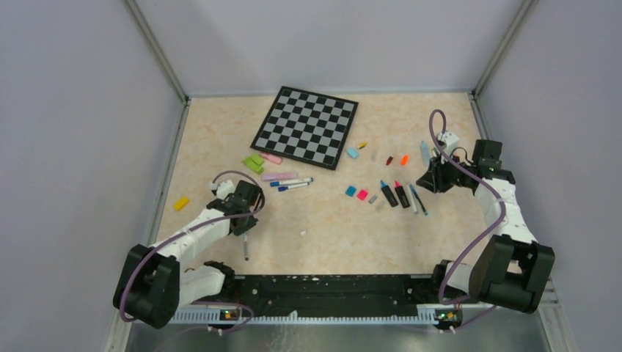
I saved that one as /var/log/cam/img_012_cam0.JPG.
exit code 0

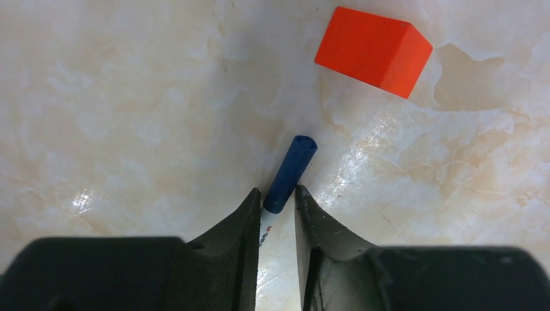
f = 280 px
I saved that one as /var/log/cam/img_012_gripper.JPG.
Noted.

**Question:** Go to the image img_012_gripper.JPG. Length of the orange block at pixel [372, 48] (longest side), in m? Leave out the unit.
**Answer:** 0.047

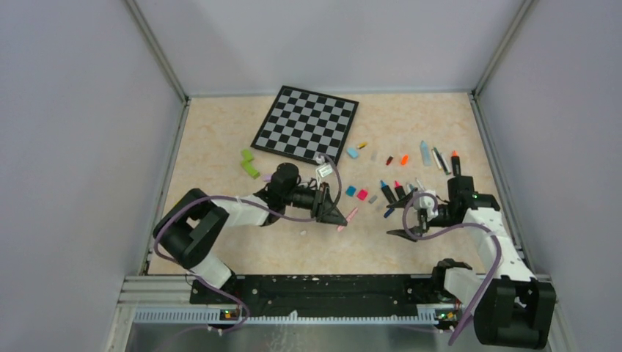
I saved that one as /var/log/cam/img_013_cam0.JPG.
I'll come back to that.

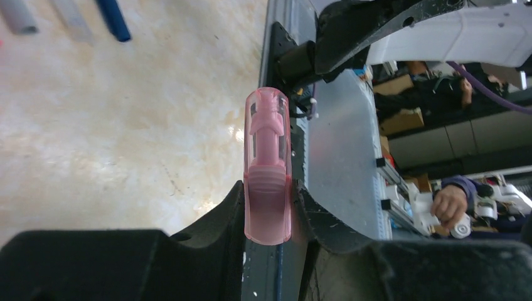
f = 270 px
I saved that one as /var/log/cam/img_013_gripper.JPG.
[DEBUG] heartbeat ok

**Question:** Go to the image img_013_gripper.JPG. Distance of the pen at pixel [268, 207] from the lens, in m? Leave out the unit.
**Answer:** 0.134

